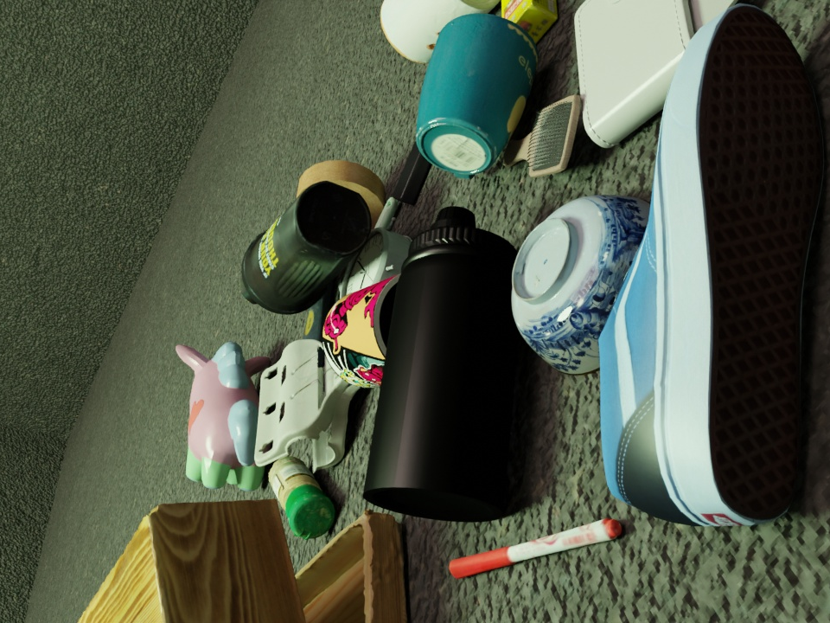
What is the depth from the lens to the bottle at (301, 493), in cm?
73.9
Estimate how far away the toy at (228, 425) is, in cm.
94.1
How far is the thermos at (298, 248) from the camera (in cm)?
79.1
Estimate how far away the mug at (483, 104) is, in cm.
63.2
